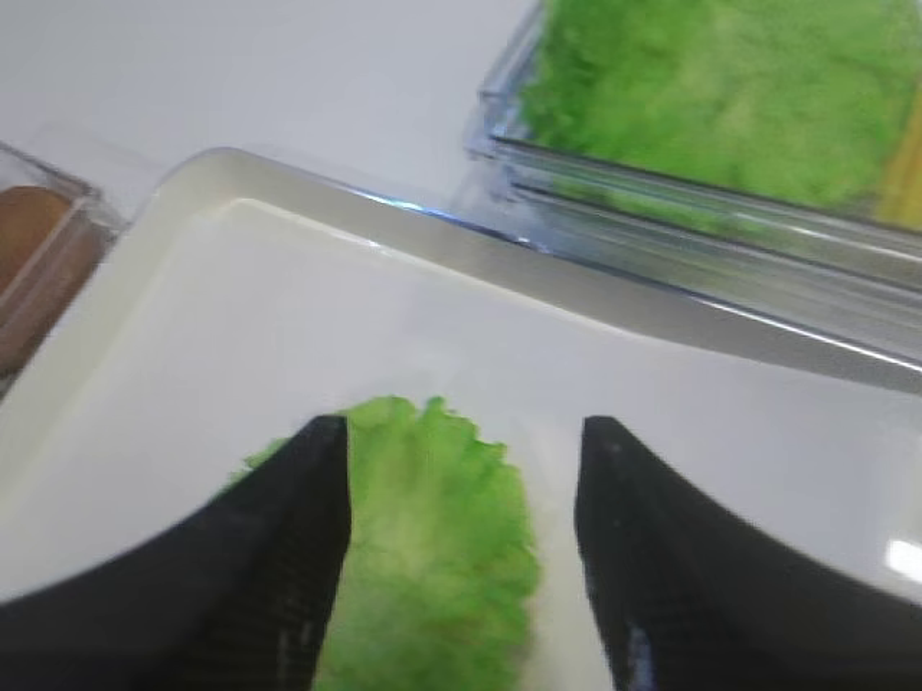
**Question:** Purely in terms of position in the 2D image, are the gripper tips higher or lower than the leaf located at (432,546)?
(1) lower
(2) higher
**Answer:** 2

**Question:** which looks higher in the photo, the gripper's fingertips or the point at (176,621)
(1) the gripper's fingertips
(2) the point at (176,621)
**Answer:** 1

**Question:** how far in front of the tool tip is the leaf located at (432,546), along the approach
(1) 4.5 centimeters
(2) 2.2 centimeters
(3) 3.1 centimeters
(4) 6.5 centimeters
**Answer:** 4

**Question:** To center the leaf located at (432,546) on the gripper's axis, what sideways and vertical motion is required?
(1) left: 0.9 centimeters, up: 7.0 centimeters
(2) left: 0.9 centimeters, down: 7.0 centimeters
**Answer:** 2

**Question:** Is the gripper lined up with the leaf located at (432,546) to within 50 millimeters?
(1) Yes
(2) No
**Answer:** 2

